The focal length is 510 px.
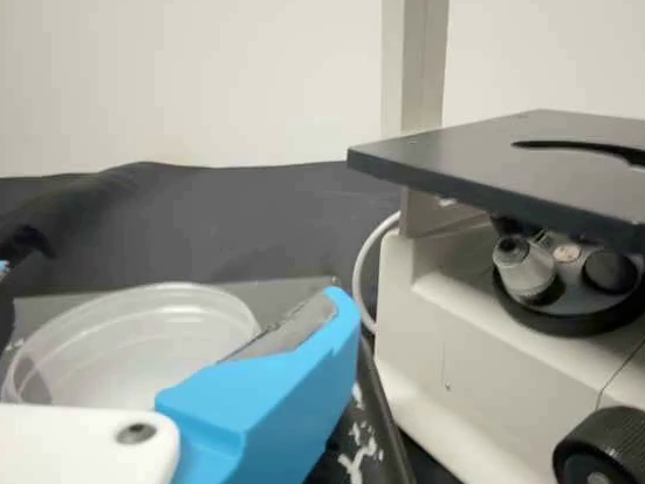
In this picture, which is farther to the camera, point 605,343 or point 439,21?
point 439,21

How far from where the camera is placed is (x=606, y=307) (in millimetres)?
226

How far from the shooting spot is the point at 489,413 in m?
0.260

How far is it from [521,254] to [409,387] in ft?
0.421

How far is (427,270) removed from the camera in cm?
30.9

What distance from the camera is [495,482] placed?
0.826 ft

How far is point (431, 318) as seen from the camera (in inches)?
11.35

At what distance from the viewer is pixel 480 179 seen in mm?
208

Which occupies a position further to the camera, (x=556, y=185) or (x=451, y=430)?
(x=451, y=430)

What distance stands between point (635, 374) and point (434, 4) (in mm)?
233

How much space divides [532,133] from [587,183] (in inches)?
3.69

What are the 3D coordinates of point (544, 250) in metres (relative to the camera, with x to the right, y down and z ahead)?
(0.098, 0.004, 0.227)

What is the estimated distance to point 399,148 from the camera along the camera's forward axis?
26.2 centimetres

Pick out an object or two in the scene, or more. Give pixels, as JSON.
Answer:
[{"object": "clear dish", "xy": [124, 347]}]

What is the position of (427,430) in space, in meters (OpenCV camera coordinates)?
(0.058, 0.105, 0.283)

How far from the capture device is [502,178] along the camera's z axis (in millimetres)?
209

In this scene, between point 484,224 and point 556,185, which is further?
point 484,224

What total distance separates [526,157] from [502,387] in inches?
4.36
